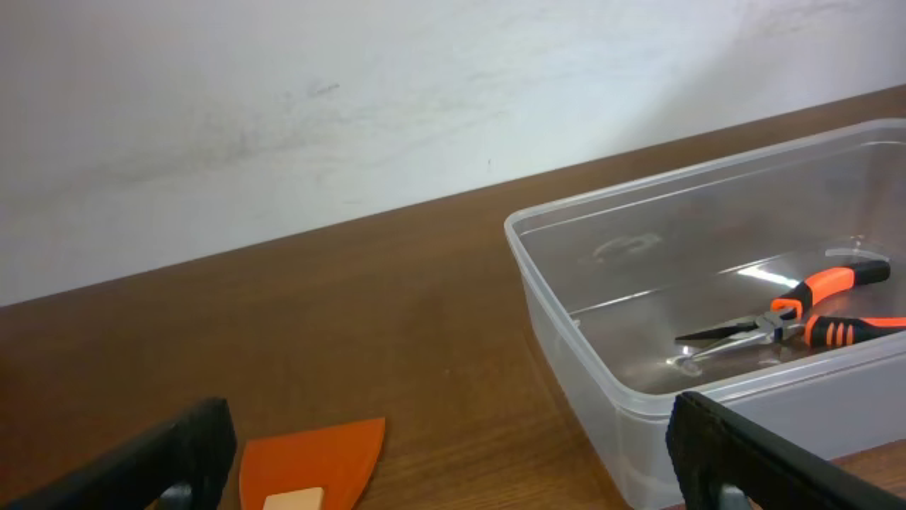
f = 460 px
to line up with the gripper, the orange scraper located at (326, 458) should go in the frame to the right.
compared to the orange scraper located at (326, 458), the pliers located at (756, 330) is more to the right in this shot.
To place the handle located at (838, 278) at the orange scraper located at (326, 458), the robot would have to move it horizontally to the left in the image.
